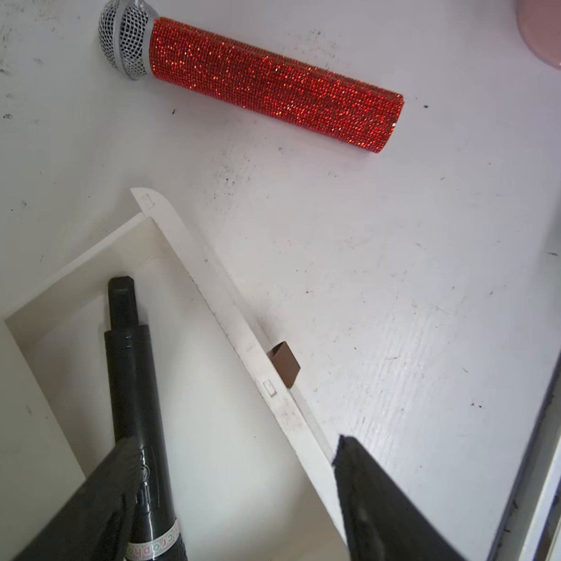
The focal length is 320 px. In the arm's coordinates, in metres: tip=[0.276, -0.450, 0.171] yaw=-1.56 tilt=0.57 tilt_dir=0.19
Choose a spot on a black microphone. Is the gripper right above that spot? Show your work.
Black microphone: at (132, 389)
Spot straight below the gripper: (257, 386)
Offset right in the image ≈ -0.090 m
Offset up in the image ≈ -0.012 m
Image right, in the arm's axes = (cos(yaw), sin(yaw)) = (cos(-1.56), sin(-1.56)) = (0.011, -1.000)
Image up, in the arm's axes = (-sin(yaw), cos(yaw)) = (1.000, 0.011)
Move = offset right × image right + offset up × image up = -0.090 × (0.011, -1.000) + (-0.012) × (1.000, 0.011) = (-0.013, 0.090) m
Goal = tip + move = (0.276, -0.450) + (-0.013, 0.090) = (0.263, -0.360) m
Length of the move = √((-0.013)² + 0.090²) = 0.091 m
Lined up (within 0.02 m)? 0.091 ≥ 0.02, so no
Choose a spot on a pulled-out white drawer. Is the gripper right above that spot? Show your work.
Pulled-out white drawer: at (232, 315)
Spot straight below the gripper: (257, 386)
Offset right in the image ≈ -0.014 m
Offset up in the image ≈ 0.037 m
Image right, in the arm's axes = (cos(yaw), sin(yaw)) = (cos(-1.56), sin(-1.56)) = (0.011, -1.000)
Image up, in the arm's axes = (-sin(yaw), cos(yaw)) = (1.000, 0.011)
Move = offset right × image right + offset up × image up = -0.014 × (0.011, -1.000) + 0.037 × (1.000, 0.011) = (0.037, 0.014) m
Goal = tip + move = (0.276, -0.450) + (0.037, 0.014) = (0.313, -0.436) m
Length of the move = √(0.037² + 0.014²) = 0.040 m
Lined up (within 0.02 m)? 0.040 ≥ 0.02, so no
